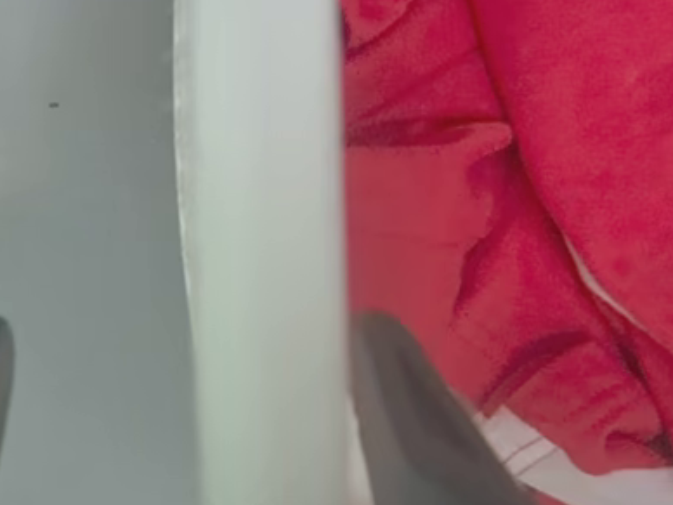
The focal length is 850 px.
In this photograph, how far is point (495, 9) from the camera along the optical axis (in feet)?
0.700

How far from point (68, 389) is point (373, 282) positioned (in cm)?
10.1

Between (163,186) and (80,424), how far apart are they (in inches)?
2.96

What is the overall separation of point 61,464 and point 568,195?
16.0 cm

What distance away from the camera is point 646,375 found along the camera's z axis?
237 mm

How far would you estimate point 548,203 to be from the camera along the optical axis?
8.86 inches

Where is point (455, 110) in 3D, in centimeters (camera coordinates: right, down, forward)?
(2.8, -3.4, 21.4)

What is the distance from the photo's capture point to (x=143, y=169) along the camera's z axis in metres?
0.236

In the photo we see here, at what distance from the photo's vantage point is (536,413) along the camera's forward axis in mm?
237

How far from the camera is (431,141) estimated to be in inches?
7.82

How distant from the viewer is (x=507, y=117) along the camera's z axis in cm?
22.2

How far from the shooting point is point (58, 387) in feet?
0.790

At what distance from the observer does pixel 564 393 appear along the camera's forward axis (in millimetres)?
236

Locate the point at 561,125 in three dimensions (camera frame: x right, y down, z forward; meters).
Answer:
(0.054, -0.031, 0.218)

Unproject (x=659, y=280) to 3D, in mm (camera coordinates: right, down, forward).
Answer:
(79, 7, 225)
